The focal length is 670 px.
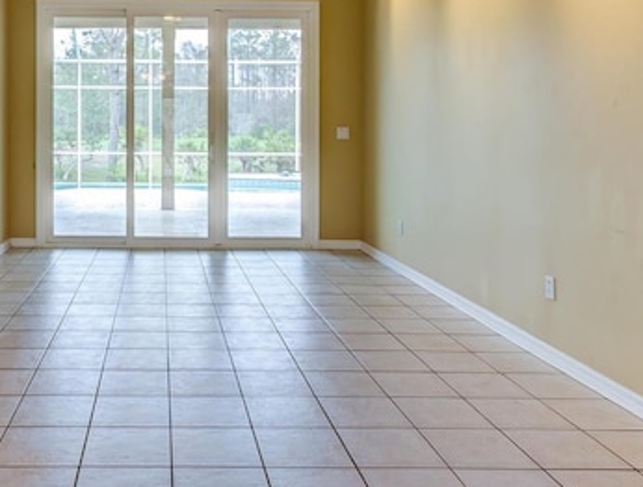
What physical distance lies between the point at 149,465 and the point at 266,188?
4859mm

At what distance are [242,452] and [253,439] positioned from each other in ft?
0.38

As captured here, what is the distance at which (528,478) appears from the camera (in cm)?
249

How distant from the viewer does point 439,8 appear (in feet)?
16.2

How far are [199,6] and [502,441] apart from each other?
541 cm

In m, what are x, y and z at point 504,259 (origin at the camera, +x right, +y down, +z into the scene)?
(1.08, 0.08, 4.17)

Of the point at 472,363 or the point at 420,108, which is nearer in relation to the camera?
the point at 472,363

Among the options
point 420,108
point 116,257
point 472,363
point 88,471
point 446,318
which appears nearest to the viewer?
point 88,471

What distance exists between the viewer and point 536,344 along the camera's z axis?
3.84 m

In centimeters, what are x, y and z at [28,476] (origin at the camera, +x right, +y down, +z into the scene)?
(-100, 79, 228)

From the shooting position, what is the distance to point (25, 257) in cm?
623

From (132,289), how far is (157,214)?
2.01 m

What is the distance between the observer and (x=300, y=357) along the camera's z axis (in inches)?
144

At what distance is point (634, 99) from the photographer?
2975 mm

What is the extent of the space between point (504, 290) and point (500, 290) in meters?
0.04

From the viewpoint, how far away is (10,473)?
2.30 m

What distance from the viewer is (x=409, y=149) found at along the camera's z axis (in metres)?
5.69

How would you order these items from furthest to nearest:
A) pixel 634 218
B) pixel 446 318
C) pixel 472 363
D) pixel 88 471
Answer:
pixel 446 318 → pixel 472 363 → pixel 634 218 → pixel 88 471

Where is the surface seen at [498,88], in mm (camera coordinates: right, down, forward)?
(1067, -953, 4119)

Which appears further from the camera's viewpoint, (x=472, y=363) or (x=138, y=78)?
(x=138, y=78)

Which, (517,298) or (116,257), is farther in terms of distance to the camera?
(116,257)

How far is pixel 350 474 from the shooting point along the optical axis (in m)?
2.44

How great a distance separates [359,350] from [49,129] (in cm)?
449
